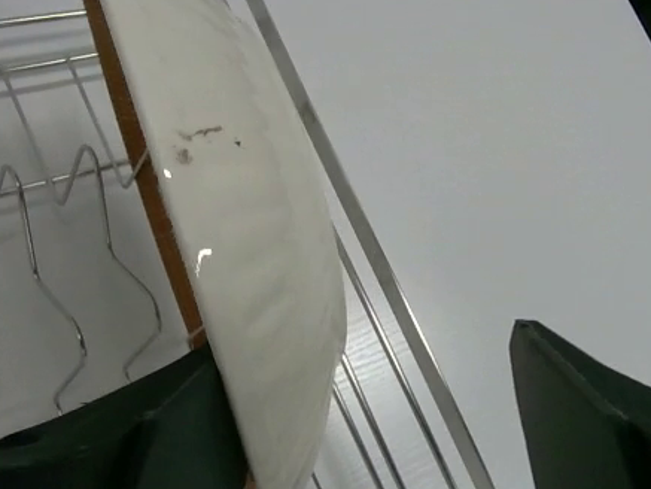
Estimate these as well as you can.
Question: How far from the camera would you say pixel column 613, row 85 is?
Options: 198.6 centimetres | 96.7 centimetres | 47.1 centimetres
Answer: 47.1 centimetres

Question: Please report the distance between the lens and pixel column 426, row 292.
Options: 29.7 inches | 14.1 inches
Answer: 14.1 inches

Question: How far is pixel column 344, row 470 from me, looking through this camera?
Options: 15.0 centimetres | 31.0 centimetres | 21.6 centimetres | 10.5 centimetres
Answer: 31.0 centimetres

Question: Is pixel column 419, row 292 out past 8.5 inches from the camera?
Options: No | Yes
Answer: Yes

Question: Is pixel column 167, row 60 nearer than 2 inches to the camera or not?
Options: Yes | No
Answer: No

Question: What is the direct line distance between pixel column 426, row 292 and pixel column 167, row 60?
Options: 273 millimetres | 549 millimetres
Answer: 273 millimetres

